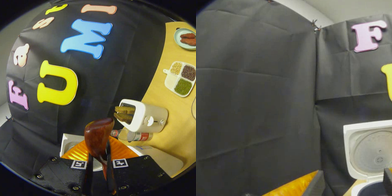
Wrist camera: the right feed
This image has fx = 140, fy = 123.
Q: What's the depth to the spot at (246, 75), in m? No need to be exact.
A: 0.71 m
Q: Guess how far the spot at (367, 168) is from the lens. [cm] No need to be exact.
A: 38 cm
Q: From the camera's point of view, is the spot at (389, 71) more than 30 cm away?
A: yes
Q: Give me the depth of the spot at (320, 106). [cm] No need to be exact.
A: 101 cm
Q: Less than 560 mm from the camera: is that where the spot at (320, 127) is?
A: no
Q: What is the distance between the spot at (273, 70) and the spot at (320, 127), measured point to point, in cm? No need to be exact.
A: 60 cm
